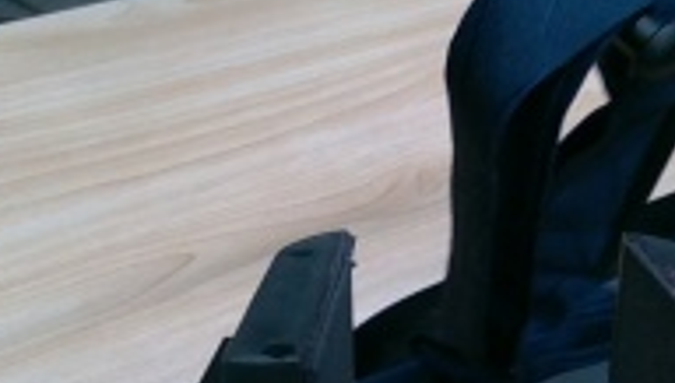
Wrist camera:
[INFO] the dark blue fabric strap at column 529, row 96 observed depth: 0.095 meters
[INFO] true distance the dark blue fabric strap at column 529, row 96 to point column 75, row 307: 0.235 meters
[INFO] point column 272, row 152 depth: 0.345 meters
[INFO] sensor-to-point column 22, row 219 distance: 0.317 meters
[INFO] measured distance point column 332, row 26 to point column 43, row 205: 0.170 meters
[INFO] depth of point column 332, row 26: 0.407 meters
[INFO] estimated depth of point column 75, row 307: 0.290 meters
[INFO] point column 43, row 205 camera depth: 0.323 meters
